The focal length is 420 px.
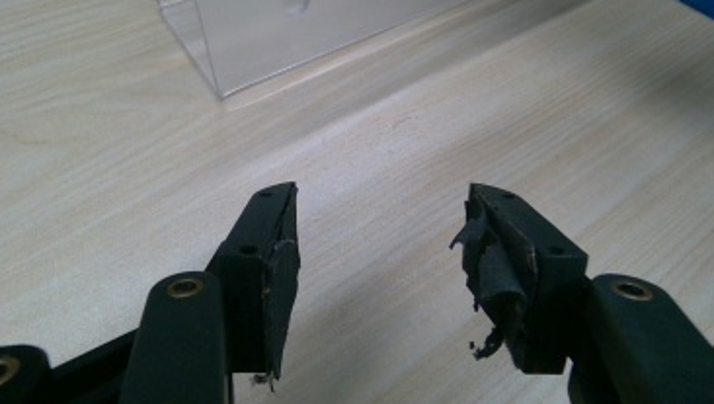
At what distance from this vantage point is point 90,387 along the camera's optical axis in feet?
0.203

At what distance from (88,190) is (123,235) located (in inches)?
0.90

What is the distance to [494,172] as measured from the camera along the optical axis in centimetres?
16.2

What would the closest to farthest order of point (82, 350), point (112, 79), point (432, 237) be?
point (82, 350) < point (432, 237) < point (112, 79)

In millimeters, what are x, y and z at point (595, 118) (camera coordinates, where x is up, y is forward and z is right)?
(36, 181, 102)

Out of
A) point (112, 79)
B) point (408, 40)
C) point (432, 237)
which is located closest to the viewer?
point (432, 237)

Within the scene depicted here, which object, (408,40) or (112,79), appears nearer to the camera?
(112,79)

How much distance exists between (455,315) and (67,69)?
178 millimetres

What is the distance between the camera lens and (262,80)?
0.567ft

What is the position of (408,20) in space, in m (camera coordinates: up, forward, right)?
(0.086, 0.199, 0.024)

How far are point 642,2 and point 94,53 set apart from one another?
272 millimetres

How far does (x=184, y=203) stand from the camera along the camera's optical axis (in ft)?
0.471

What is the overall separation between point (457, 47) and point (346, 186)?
93 millimetres

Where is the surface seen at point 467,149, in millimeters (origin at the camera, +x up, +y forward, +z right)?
(21, 167, 43)

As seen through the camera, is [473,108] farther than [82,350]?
Yes

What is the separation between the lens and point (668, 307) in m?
0.065

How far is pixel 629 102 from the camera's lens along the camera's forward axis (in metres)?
0.188

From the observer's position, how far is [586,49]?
203 mm

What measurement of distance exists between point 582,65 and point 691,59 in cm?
5.8

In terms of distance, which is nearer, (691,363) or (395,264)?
(691,363)

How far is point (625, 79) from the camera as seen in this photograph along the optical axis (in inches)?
7.69

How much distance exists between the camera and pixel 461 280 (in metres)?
0.139
